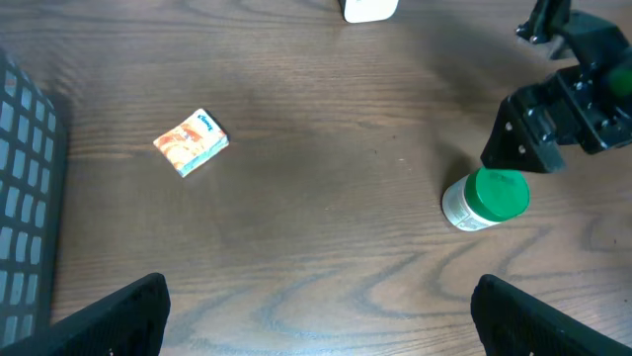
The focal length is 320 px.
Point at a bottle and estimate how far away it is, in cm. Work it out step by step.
Location: (486, 199)
Opposite edges: (443, 212), (526, 182)
Span in the image = sqrt((526 - 443)**2 + (212 - 182)**2) = 88 px
Actual span ~ 10.2 cm
Depth = focal length * actual span / span in the image = 320 * 10.2 / 88 = 37.1 cm
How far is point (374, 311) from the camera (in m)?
0.381
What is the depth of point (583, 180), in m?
0.478
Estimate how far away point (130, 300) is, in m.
0.081
